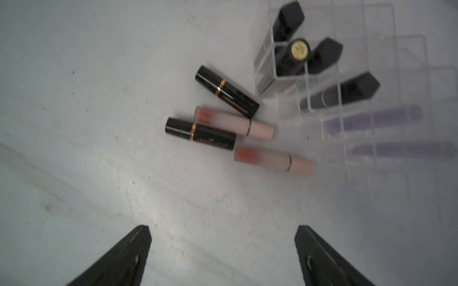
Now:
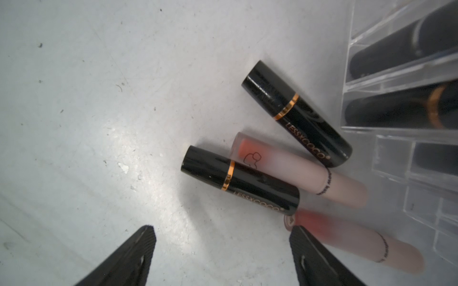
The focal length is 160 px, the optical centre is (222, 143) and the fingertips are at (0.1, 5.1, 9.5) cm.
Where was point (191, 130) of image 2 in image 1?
[170, 110]
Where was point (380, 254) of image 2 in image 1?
[287, 164]
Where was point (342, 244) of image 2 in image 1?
[265, 163]
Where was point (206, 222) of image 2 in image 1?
[186, 168]
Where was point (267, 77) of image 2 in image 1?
[207, 72]
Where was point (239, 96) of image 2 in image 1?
[195, 86]
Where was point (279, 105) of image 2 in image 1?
[215, 86]
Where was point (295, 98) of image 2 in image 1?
[223, 81]
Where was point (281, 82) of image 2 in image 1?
[215, 75]
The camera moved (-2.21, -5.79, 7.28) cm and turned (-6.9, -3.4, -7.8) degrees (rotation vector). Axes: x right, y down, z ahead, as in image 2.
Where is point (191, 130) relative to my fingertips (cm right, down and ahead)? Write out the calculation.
Match in image 1: (170, 110)
Lens distortion: small
Corrected for the turn = (170, 110) rotated by (6.9, 3.4, 7.8) degrees = (185, 84)
Parallax in y = 84 − 130 = -46 px
Pixels from centre = 84 − 143 = -59 px
Depth = (focal length × move down − pixels from centre × move ahead) / parallax = (160 × (-5.79) − (-59) × 7.28) / (-46) = (-926.4 − (-429.52)) / (-46) = -496.88 / (-46) = 10.8 cm
Right of the camera = (x − centre x) × depth / focal length = (191 − 222) × 10.8 / 160 = -2.1 cm
Down from the camera = (y − centre y) × depth / focal length = (130 − 143) × 10.8 / 160 = -0.9 cm
Offset = (right, down, depth) − fingertips = (-2.1, -0.9, 10.8) − (0.1, 5.1, 9.5) = (-2.2, -6.0, 1.3) cm
Between the fingers? no
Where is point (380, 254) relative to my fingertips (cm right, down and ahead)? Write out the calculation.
Match in image 1: (287, 164)
Lens distortion: small
Corrected for the turn = (287, 164) rotated by (6.9, 3.4, 7.8) degrees = (295, 154)
Parallax in y = 154 − 254 = -100 px
Pixels from centre = 154 − 143 = 11 px
Depth = (focal length × move down − pixels from centre × move ahead) / parallax = (160 × (-5.79) − 11 × 7.28) / (-100) = (-926.4 − 80.08) / (-100) = -1006.48 / (-100) = 10.1 cm
Right of the camera ≈ 10.0 cm
Down from the camera ≈ 6.6 cm
Offset = (right, down, depth) − fingertips = (10.0, 6.6, 10.1) − (0.1, 5.1, 9.5) = (9.9, 1.5, 0.6) cm
Between the fingers? no
